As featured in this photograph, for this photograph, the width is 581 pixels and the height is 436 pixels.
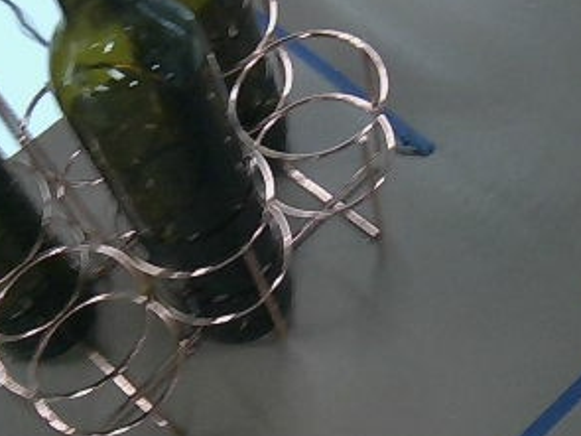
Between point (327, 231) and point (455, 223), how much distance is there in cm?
8.2

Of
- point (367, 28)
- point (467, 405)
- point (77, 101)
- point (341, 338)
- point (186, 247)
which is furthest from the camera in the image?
point (367, 28)

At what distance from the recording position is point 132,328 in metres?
0.579

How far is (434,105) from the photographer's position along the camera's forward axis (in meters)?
0.633

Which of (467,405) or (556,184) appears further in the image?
(556,184)

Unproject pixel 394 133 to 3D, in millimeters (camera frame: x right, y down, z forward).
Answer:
(70, -56, 626)

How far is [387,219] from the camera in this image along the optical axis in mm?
594

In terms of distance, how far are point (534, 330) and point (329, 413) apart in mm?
131

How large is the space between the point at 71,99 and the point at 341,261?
237mm

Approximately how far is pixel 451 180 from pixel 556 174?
2.58 inches

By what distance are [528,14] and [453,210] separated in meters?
0.165

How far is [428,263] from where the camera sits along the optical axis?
1.880 ft

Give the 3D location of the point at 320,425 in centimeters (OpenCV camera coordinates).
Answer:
(1.7, 12.1, 52.9)

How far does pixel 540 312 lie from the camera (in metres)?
0.544

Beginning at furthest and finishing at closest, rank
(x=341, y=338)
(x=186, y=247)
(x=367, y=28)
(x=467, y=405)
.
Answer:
(x=367, y=28)
(x=341, y=338)
(x=467, y=405)
(x=186, y=247)

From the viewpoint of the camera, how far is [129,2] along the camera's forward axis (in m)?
0.383

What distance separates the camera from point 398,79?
2.132 feet

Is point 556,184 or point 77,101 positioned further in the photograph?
point 556,184

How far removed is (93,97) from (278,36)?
315 mm

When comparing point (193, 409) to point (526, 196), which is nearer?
point (193, 409)

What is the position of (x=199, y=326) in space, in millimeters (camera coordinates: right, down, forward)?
(-53, 64, 535)

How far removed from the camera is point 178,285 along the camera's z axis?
51.1 centimetres

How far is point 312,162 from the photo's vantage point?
24.58 inches
